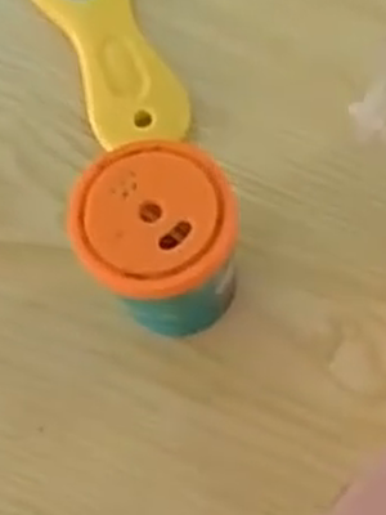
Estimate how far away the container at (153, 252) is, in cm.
38.8
